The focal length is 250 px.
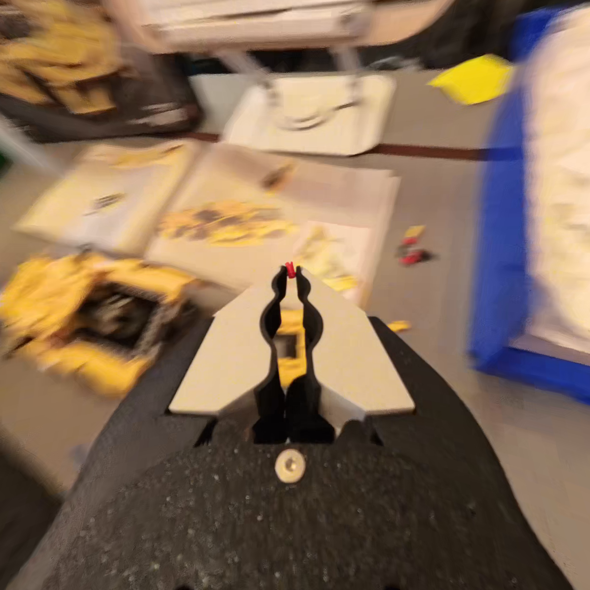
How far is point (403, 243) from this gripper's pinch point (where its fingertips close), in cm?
16.0

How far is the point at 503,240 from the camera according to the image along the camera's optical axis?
16.8cm

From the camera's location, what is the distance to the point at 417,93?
0.345 metres

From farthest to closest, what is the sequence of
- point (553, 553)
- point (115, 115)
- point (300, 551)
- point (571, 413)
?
1. point (115, 115)
2. point (571, 413)
3. point (553, 553)
4. point (300, 551)

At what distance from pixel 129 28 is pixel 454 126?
392mm

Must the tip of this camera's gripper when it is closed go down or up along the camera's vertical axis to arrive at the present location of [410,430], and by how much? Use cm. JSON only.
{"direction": "down", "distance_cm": 4.7}

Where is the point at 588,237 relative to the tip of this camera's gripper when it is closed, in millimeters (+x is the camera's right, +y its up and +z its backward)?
(188, 22, -5)

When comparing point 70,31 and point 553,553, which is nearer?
point 553,553

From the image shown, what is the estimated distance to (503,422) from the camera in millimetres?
184

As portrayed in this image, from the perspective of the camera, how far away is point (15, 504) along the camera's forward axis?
0.211 metres

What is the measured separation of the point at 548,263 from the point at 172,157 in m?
0.418

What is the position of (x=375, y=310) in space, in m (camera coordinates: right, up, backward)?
(0.076, -0.014, -0.235)

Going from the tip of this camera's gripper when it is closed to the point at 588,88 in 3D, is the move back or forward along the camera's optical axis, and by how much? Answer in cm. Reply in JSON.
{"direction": "forward", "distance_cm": 3.0}

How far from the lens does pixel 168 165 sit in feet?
1.115

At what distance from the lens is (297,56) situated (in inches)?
51.69

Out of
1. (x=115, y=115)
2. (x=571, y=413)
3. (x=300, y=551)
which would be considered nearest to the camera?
(x=300, y=551)

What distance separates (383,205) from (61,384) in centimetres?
40.8

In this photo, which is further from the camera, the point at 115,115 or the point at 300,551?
the point at 115,115

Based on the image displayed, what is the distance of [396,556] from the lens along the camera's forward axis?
39mm

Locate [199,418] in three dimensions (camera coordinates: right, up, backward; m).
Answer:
(-0.024, -0.031, -0.062)

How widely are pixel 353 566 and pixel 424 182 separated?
33.0cm

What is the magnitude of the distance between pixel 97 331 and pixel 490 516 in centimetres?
30.3

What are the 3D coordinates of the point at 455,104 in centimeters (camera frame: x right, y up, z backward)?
(21.0, 24.9, -32.3)

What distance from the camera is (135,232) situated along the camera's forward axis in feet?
1.012

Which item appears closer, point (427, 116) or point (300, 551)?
point (300, 551)

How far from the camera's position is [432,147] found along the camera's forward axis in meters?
0.303

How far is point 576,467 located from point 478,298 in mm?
125
